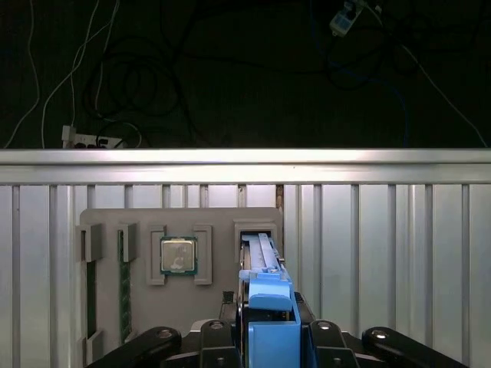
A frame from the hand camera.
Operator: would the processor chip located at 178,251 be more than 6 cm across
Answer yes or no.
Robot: No
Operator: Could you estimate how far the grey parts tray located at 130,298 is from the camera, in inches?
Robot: 12.2 in
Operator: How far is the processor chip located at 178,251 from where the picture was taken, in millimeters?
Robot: 299 mm
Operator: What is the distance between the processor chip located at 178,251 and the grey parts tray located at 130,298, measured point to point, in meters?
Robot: 0.074 m
